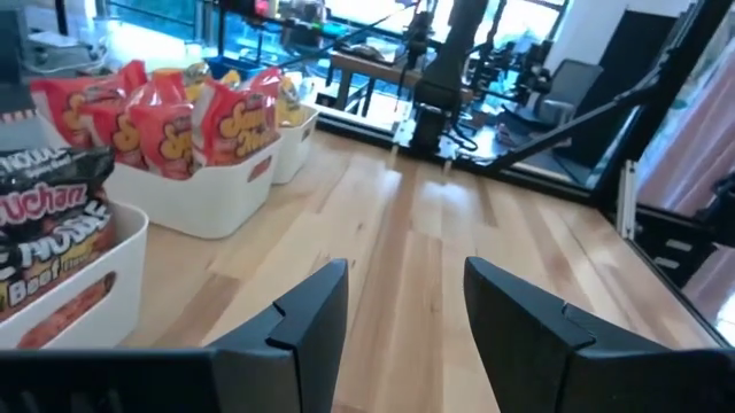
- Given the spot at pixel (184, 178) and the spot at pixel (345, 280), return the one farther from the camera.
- the spot at pixel (184, 178)
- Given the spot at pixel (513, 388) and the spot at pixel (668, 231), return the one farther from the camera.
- the spot at pixel (668, 231)
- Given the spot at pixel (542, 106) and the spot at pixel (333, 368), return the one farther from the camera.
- the spot at pixel (542, 106)
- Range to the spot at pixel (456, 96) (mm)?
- 691 millimeters
